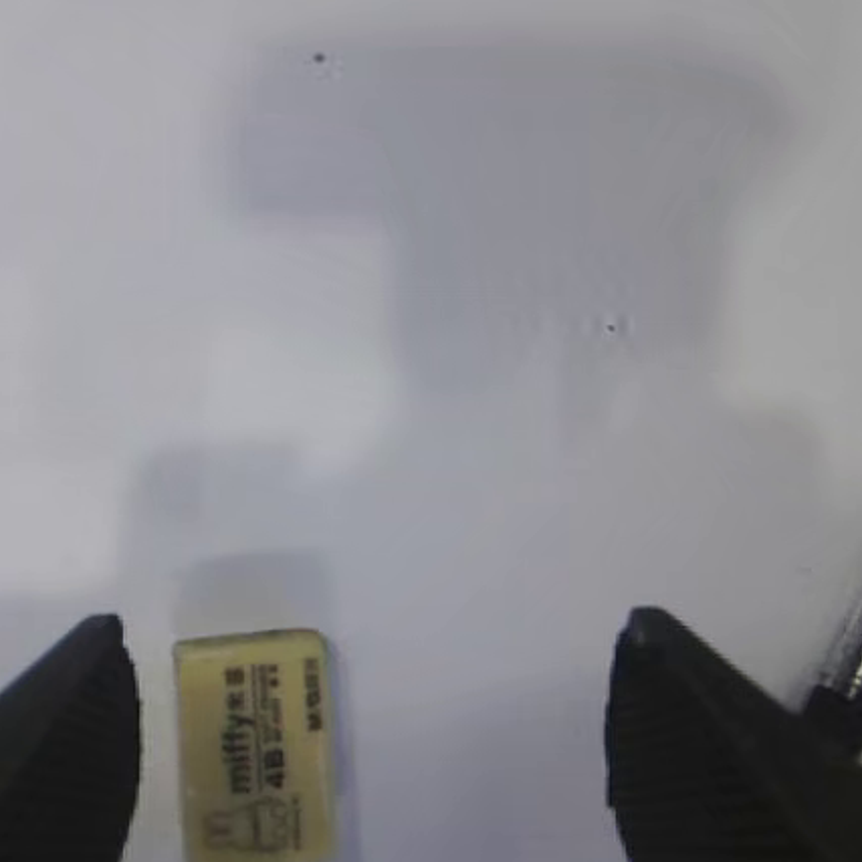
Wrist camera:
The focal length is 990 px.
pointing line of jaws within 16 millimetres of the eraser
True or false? false
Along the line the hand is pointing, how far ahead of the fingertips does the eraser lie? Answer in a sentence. Ignoring sideways offset, the eraser is ahead of the fingertips along the gripper's axis by 12 millimetres.
